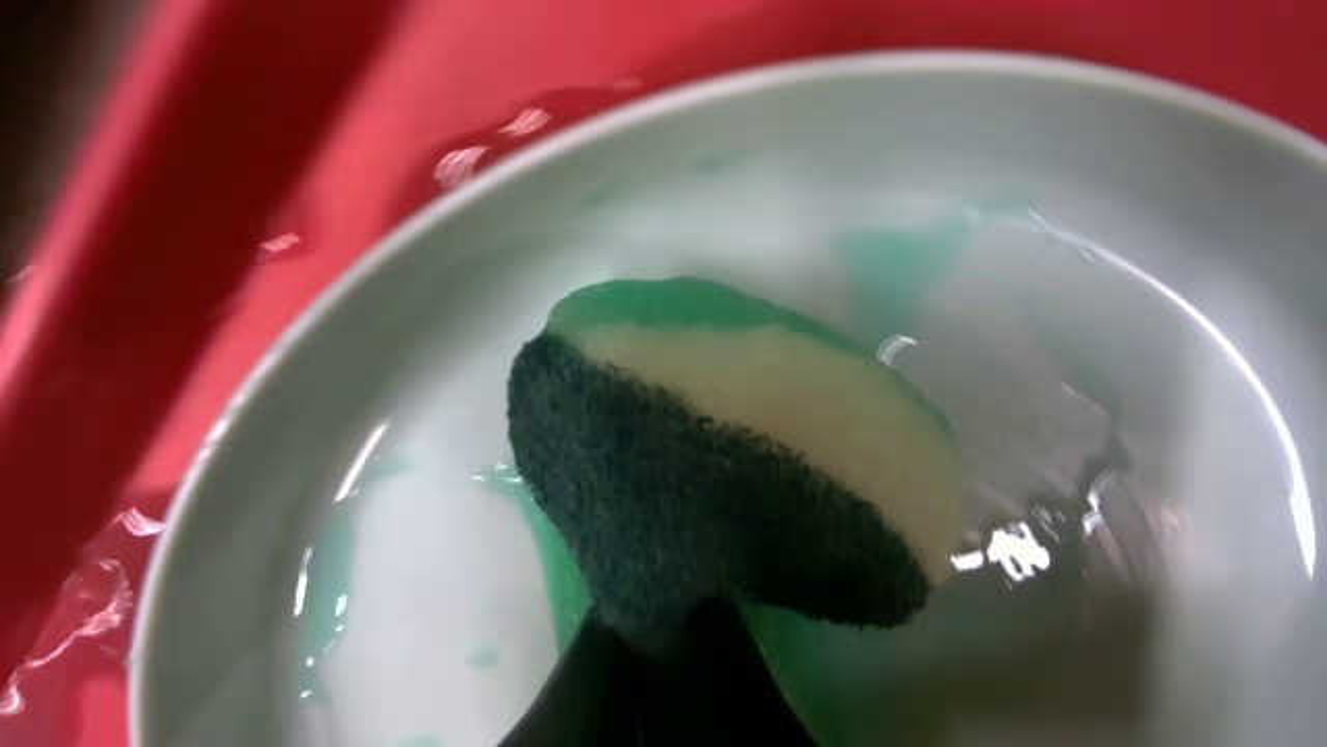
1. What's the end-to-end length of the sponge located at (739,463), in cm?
around 5.8 cm
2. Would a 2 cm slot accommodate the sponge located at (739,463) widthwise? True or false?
False
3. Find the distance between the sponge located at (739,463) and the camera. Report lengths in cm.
The depth is 7.9 cm.
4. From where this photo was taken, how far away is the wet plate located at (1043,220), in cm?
8.7 cm or so.
